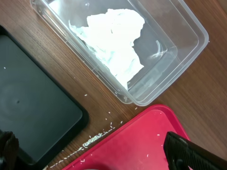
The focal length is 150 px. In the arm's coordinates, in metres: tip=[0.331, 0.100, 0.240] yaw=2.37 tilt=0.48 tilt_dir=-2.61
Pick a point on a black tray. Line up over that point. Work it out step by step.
Black tray: at (11, 95)
Spot straight below the gripper: (75, 100)
Offset right in the image ≈ -0.135 m
Offset up in the image ≈ 0.012 m
Image right, in the arm's axes = (cos(yaw), sin(yaw)) = (cos(2.37), sin(2.37)) = (-0.717, 0.697)
Image up, in the arm's axes = (-sin(yaw), cos(yaw)) = (-0.697, -0.717)
Move = offset right * image right + offset up * image up = -0.135 * (-0.717, 0.697) + 0.012 * (-0.697, -0.717) = (0.088, -0.103) m
New position = tip + move = (0.331, 0.100) + (0.088, -0.103) = (0.419, -0.003) m
Distance to move = sqrt(0.088^2 + (-0.103)^2) = 0.135 m
Lined up already (within 0.02 m)? 0.135 >= 0.02, so no
